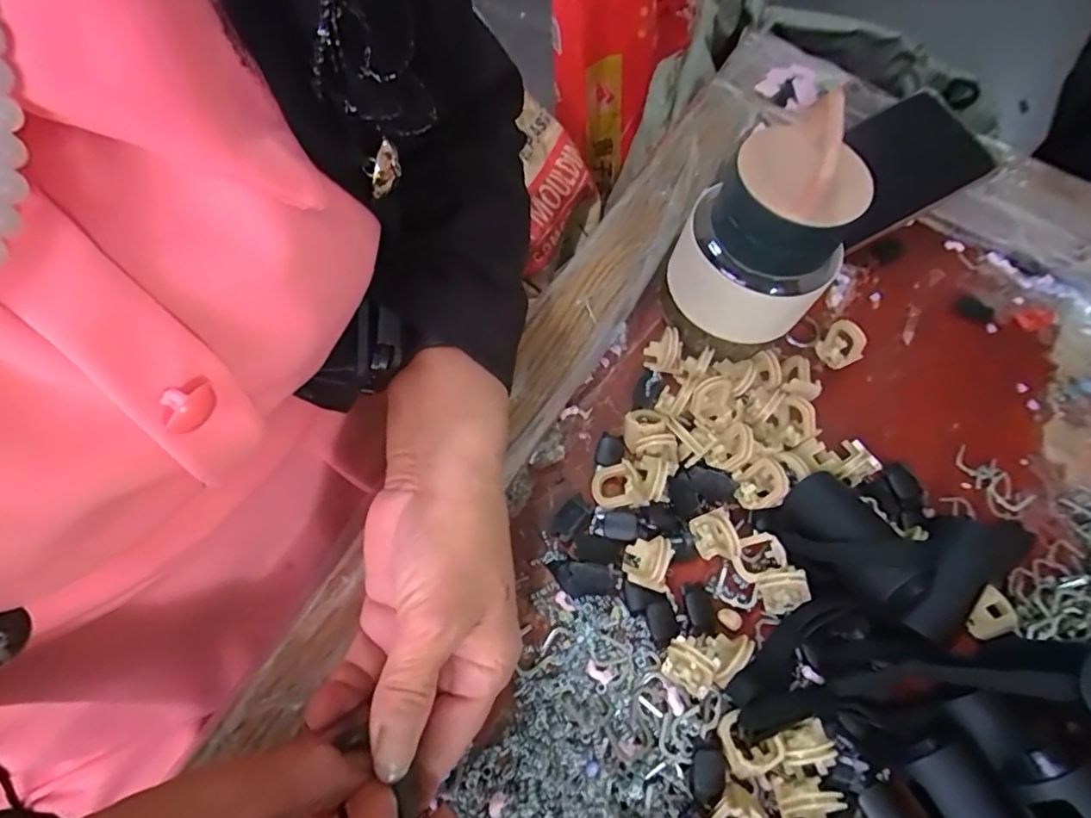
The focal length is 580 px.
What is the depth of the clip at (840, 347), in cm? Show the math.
Edges: (858, 325), (826, 366)
Actual size: about 3.0 cm
Size in pixels = sqrt((858 - 826)^2 + (366 - 325)^2) = 52 px
Distance = focal length * actual size / size in pixels = 580 * 3.0 / 52 = 33.5 cm
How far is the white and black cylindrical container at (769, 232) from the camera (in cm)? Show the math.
Edges: (843, 90), (677, 309)
Actual size: about 13.6 cm
Size in pixels = sqrt((843 - 677)^2 + (309 - 90)^2) = 275 px
Distance = focal length * actual size / size in pixels = 580 * 13.6 / 275 = 28.7 cm
